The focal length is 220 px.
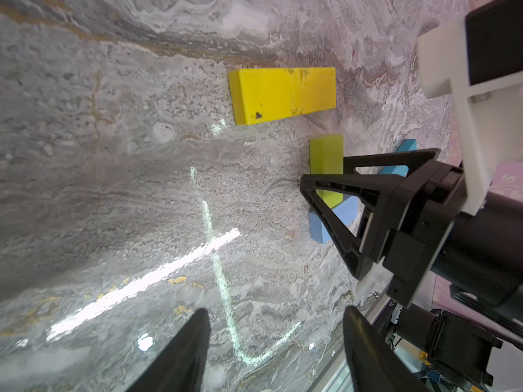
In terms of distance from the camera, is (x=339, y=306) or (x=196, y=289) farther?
(x=339, y=306)

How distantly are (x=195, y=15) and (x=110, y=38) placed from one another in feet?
0.14

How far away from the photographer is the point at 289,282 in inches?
8.17

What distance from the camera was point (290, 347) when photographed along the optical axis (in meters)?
0.23

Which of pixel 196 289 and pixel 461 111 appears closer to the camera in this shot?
pixel 461 111

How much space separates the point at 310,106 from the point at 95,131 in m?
0.13

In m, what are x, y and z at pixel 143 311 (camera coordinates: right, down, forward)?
(-0.066, 0.062, 0.132)

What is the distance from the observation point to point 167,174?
0.407ft

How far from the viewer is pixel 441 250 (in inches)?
4.67

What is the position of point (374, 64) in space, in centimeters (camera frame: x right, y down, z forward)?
(12.1, -13.1, 22.4)

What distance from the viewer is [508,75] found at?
8.2 cm

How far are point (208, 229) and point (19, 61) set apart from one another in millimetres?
104

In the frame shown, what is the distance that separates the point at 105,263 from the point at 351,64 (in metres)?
0.24

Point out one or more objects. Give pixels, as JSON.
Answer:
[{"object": "light blue block", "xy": [319, 227]}]

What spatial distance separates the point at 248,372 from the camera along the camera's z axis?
0.20 m

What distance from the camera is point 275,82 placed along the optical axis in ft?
0.45

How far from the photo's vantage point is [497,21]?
0.08m

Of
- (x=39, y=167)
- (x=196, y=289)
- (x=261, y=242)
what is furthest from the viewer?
(x=261, y=242)
